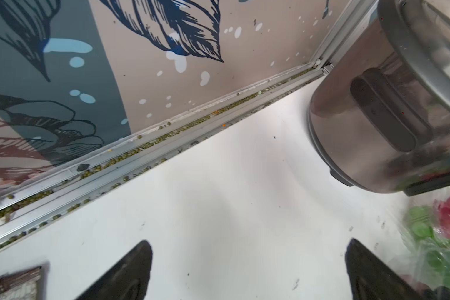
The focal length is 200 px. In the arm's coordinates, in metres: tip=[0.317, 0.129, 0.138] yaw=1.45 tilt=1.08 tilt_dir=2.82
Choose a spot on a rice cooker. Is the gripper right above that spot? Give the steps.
Rice cooker: pixel (379, 111)
Spot straight below the gripper: (203, 261)
Offset right in the image: about 0.119 m
Offset up in the image: about 0.103 m
Image right, in the arm's axes = (cos(yaw), sin(yaw)) = (cos(1.45), sin(1.45)) = (0.121, 0.993)
Image up, in the arm's axes = (-sin(yaw), cos(yaw)) = (-0.993, 0.121)
Move = offset right * image right + offset up * image up = 0.119 * (0.121, 0.993) + 0.103 * (-0.993, 0.121) = (-0.088, 0.131) m
Goal = tip + move = (0.317, 0.129) + (-0.088, 0.131) = (0.229, 0.260) m
Distance to move = sqrt((-0.088)^2 + 0.131^2) = 0.158 m
Lined up (within 0.02 m)? 0.158 >= 0.02, so no
